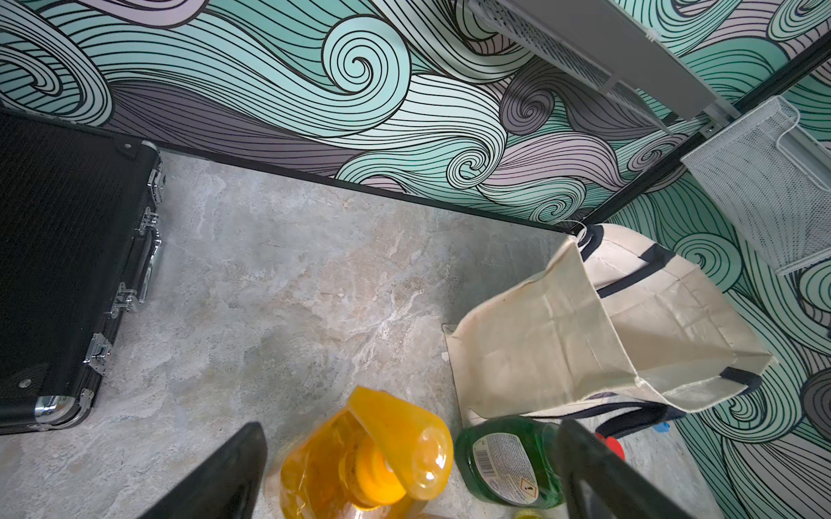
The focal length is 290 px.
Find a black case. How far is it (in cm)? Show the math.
Location: (82, 177)
Endpoints: (82, 127), (82, 420)
Span in pixels = 420 - 127 = 293 px
True span ~ 29.4 cm
Distance from the camera = focal length * true span / span in pixels = 290 * 29.4 / 293 = 29.1 cm
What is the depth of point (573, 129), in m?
0.617
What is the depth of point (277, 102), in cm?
44.8
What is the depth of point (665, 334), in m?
0.467
